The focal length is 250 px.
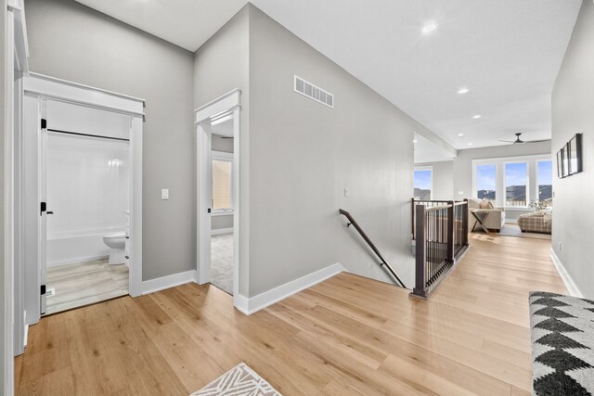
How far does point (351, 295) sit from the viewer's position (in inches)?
104

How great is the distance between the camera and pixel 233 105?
248 cm

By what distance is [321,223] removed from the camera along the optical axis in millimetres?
3174

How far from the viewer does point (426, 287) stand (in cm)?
275

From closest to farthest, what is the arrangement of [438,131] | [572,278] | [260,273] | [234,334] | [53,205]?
[234,334] < [260,273] < [572,278] < [53,205] < [438,131]

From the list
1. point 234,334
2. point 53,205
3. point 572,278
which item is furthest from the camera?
point 53,205

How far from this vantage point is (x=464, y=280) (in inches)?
131

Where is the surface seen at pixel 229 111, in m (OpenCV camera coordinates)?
(-0.70, -0.90, 2.60)

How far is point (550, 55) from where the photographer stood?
326 centimetres

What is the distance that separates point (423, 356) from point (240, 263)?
167 centimetres

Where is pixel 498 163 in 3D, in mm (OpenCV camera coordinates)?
(7922, -1348, 9781)

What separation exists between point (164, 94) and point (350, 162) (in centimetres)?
261

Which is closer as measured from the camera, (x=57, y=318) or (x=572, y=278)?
(x=57, y=318)

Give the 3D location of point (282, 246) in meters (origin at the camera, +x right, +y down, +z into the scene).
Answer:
(-0.15, 0.52, 2.67)

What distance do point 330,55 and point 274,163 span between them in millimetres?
1814

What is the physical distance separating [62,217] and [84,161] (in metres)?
1.04

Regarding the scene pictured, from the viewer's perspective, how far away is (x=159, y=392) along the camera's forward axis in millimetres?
1434

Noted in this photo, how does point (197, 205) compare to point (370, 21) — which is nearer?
point (370, 21)

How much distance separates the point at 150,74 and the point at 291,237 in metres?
2.45

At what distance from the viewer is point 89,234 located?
14.6 feet

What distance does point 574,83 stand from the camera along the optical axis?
2775mm

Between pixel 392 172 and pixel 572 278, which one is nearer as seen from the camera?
pixel 572 278

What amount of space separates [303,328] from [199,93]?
2895 millimetres
